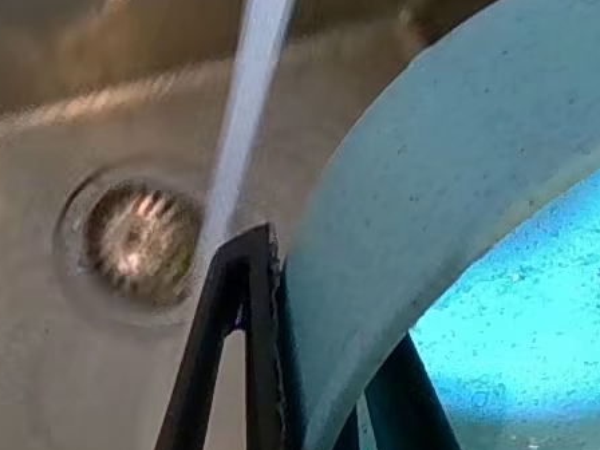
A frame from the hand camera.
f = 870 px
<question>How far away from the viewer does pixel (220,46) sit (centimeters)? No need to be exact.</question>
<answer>56 cm</answer>
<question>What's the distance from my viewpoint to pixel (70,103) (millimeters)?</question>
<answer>535 mm</answer>
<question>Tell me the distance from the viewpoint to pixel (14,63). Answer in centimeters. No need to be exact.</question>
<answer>48 cm</answer>
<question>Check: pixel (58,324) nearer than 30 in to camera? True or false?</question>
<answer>true</answer>
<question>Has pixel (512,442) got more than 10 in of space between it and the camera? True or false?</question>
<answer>false</answer>
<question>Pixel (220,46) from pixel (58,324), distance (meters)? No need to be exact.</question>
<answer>0.20 m</answer>
